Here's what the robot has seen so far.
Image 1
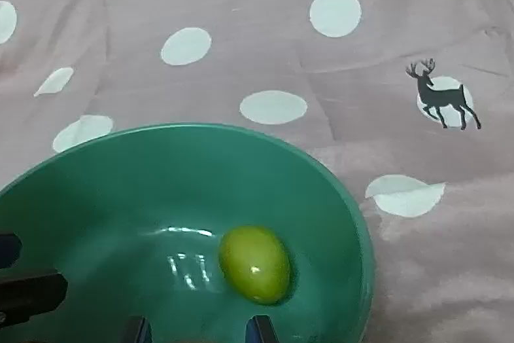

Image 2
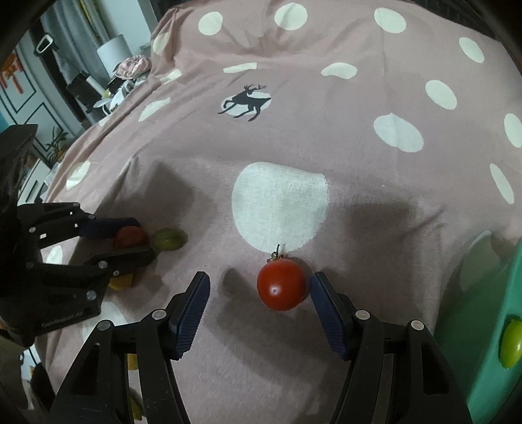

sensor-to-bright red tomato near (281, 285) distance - 0.107 meters.
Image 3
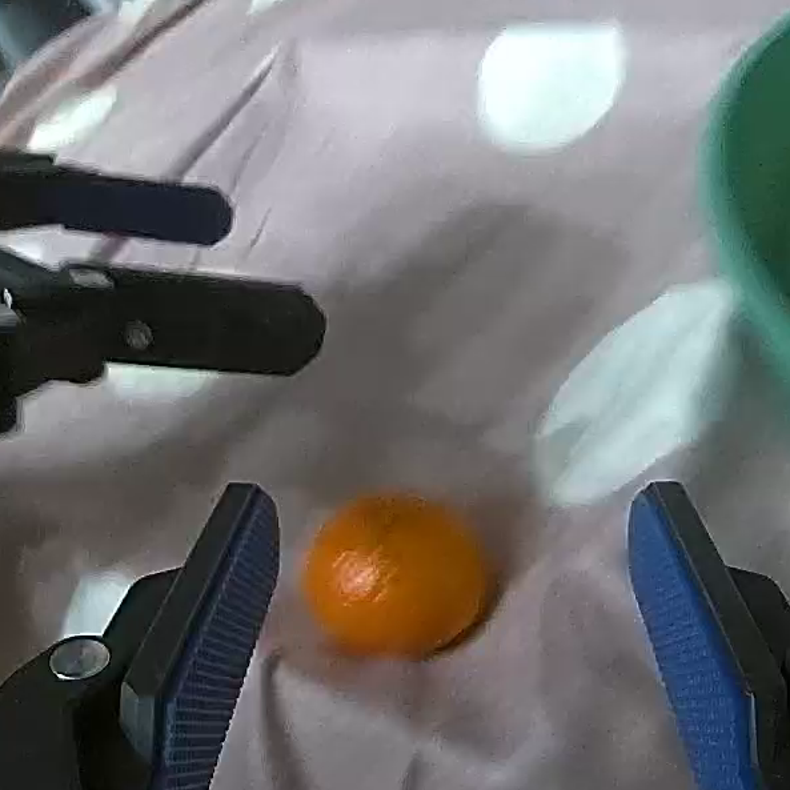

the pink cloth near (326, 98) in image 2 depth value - 0.222 meters.
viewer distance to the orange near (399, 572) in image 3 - 0.177 meters.
